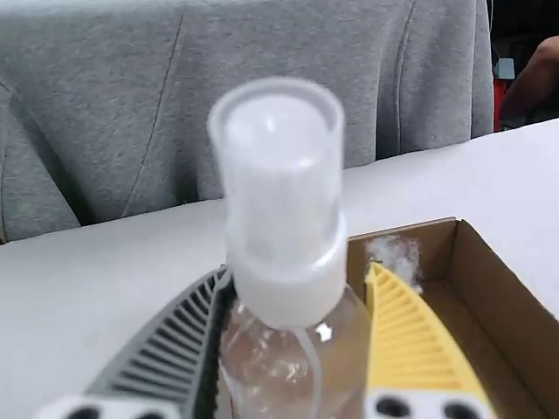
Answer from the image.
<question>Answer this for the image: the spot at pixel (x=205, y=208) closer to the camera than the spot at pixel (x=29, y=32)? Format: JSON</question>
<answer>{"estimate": false}</answer>
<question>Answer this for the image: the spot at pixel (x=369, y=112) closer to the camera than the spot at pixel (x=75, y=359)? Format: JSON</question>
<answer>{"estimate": false}</answer>
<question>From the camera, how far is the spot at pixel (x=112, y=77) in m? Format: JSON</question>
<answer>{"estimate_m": 0.333}</answer>
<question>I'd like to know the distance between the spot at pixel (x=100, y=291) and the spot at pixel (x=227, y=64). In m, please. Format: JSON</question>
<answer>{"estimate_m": 0.229}</answer>
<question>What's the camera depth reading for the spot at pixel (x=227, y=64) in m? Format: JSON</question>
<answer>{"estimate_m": 0.345}</answer>
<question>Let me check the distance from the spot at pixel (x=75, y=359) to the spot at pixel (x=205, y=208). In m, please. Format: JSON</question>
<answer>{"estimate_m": 0.204}</answer>
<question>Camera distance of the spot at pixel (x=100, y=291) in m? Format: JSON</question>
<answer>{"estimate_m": 0.352}</answer>
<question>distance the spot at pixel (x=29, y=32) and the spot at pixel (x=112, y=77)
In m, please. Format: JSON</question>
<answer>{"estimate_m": 0.066}</answer>
